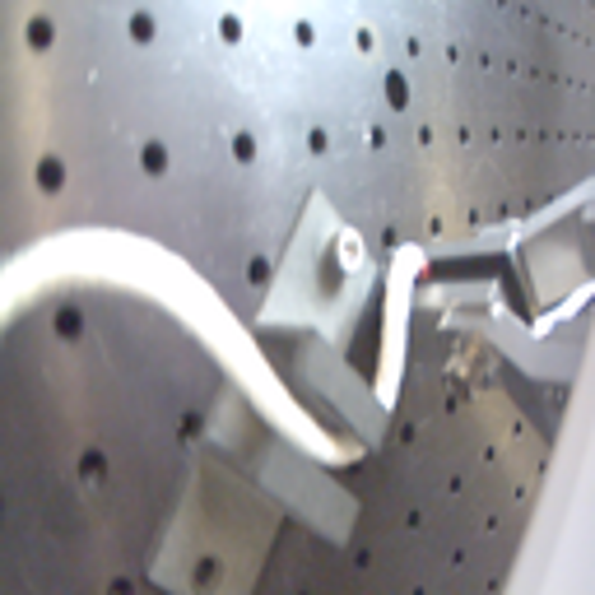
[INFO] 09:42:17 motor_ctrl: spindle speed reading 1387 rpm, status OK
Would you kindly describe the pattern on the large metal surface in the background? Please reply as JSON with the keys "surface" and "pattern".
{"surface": "metal", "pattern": "grid of dark holes"}
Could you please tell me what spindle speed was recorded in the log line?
1387 rpm
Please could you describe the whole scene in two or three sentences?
A thick white cable curves in from the left and passes through a gap between grey bracket pieces mounted on a perforated metal surface. On the right, a metallic gripper-like part is next to the end of the cable. The picture is a little blurry, and the surface shines in places.
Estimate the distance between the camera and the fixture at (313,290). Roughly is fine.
0.13 m
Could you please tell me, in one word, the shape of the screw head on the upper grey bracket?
Round
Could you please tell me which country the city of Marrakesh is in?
Morocco
